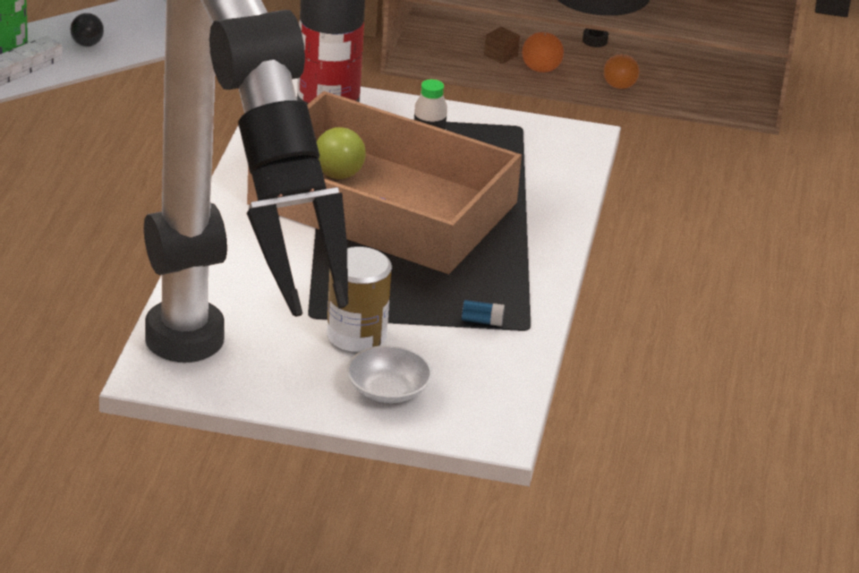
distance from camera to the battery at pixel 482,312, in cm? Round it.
306

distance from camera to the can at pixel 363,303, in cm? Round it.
296

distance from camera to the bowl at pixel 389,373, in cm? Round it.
298

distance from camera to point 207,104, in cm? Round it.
279

